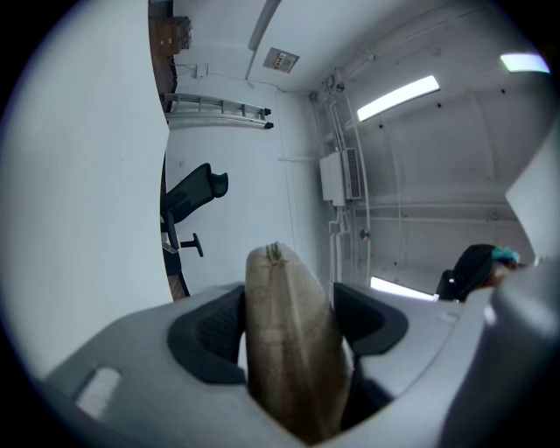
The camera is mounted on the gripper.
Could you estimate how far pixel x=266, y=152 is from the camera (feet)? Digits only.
7
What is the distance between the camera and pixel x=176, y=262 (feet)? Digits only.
3
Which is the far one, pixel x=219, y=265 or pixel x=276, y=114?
pixel x=276, y=114
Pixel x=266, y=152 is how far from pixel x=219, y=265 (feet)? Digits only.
6
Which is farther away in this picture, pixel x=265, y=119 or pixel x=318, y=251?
pixel x=318, y=251
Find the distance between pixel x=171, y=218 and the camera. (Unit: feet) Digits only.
2
